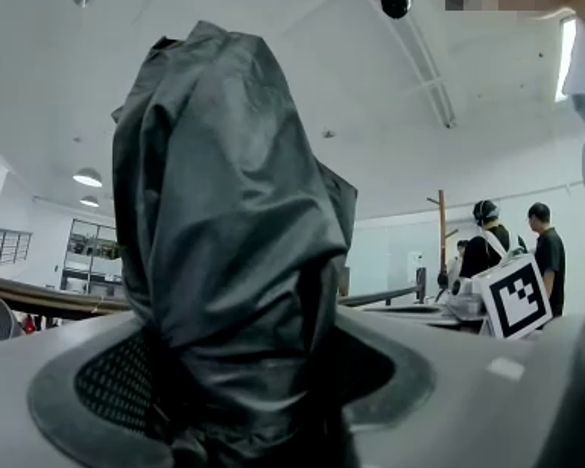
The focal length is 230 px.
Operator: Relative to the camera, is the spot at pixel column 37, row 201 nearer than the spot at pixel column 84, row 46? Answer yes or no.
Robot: No
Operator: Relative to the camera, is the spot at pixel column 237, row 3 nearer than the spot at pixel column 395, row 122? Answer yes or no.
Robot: Yes
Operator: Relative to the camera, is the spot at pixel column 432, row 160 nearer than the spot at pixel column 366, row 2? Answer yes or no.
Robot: No
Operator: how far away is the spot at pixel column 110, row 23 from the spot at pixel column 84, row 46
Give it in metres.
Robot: 0.59 meters or so.
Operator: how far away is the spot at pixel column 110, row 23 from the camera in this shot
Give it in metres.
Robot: Approximately 1.45 meters.
